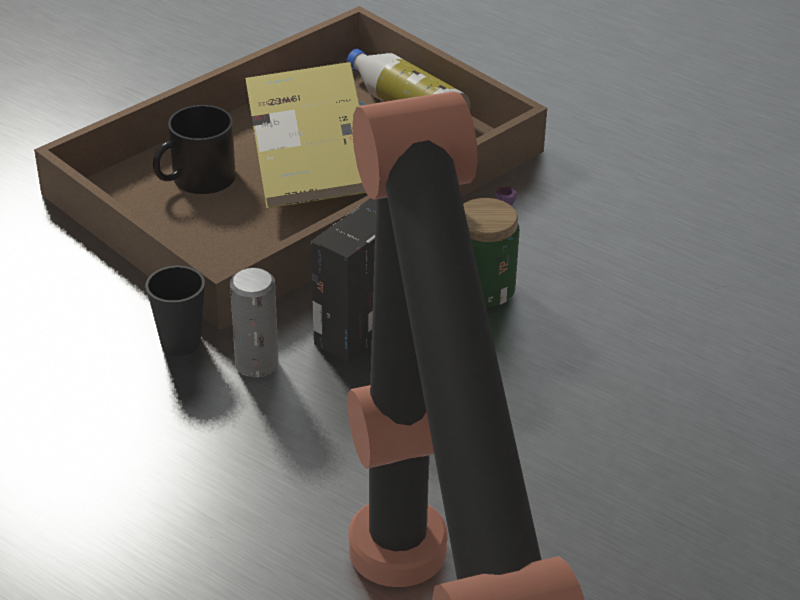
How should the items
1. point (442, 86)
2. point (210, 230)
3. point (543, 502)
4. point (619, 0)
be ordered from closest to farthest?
point (543, 502) → point (210, 230) → point (442, 86) → point (619, 0)

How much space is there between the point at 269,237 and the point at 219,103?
31.5 centimetres

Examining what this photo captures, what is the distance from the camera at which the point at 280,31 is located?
8.643ft

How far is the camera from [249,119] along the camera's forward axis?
2.42 metres

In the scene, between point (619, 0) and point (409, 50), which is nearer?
point (409, 50)

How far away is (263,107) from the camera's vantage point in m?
2.27

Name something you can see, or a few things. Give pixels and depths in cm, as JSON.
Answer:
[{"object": "book", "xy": [305, 134], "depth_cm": 224.0}, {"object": "can", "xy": [254, 322], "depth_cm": 192.3}]

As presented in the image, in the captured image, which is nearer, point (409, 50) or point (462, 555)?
point (462, 555)

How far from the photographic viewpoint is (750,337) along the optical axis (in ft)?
6.74

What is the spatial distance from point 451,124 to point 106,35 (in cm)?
137.4

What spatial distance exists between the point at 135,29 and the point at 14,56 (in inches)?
7.87

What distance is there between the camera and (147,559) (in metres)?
1.75

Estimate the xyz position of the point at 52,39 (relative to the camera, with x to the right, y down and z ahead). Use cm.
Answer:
(-55.6, -41.7, 260.5)

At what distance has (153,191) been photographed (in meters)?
2.28

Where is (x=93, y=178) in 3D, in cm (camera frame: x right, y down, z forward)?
(-43.3, -17.2, 230.1)

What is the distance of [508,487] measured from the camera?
3.803 feet

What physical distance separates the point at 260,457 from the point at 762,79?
1.11 meters

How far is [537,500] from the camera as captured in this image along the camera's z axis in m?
1.83
